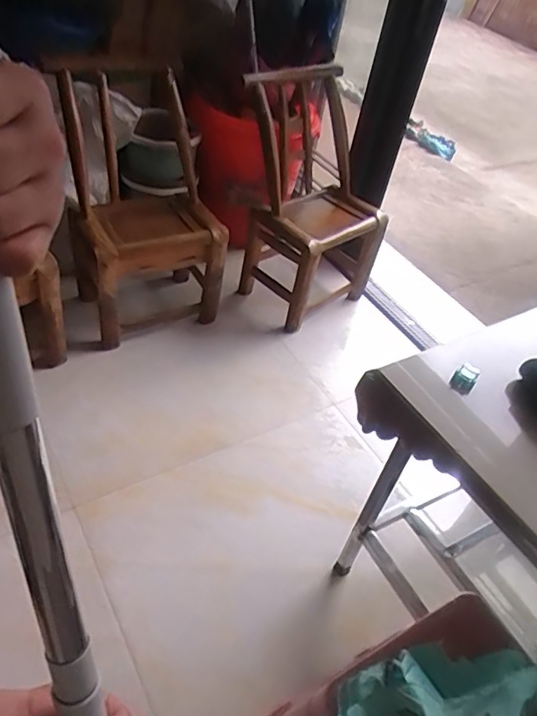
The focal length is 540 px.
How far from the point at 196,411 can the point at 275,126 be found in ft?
2.872

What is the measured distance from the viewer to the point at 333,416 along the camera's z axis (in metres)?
1.541

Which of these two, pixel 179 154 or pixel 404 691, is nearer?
pixel 404 691

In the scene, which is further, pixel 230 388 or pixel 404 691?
pixel 230 388

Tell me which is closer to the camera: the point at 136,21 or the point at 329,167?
the point at 136,21

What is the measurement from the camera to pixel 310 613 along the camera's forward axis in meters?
1.170

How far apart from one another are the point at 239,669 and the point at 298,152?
1453 mm

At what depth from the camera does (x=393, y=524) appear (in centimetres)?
117.7

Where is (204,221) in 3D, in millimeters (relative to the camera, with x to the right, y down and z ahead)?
(-179, -382, 1520)

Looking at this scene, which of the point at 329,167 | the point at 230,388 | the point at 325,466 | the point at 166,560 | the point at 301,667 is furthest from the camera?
the point at 329,167

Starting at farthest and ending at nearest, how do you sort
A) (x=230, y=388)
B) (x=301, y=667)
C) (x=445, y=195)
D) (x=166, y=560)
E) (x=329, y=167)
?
(x=445, y=195), (x=329, y=167), (x=230, y=388), (x=166, y=560), (x=301, y=667)

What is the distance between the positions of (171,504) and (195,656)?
13.26 inches

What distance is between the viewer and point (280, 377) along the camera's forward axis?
1.623 meters

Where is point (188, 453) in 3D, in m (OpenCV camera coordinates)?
(-0.207, 0.248, 1.407)

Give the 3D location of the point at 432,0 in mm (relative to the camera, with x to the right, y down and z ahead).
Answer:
(445, -969, 1468)

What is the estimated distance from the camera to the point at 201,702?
3.422 feet

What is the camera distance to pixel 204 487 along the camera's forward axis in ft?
4.413

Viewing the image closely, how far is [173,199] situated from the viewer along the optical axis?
1.601 metres

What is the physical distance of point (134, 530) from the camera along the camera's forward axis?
125.1 centimetres

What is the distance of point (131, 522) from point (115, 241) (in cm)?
71.7

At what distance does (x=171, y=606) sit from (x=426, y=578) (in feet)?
1.806

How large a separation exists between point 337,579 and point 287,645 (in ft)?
0.570

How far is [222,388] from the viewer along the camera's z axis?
5.150 feet
